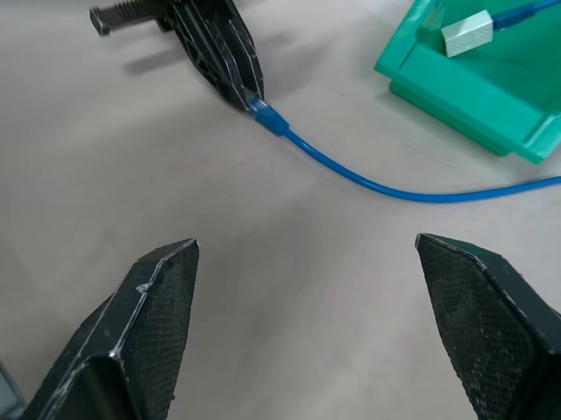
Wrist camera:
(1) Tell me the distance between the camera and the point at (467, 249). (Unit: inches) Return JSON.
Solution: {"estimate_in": 3}
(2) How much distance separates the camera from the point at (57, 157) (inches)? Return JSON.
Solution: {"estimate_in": 7}
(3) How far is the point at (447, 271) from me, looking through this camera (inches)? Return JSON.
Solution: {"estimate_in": 3}
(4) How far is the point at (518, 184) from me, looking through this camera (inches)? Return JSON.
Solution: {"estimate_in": 8}
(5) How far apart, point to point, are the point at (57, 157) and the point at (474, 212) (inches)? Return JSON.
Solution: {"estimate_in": 9}
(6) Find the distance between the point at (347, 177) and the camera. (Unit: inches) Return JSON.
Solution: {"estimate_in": 8}
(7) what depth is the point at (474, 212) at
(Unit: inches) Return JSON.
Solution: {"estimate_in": 8}
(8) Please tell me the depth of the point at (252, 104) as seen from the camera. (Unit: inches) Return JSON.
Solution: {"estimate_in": 8}
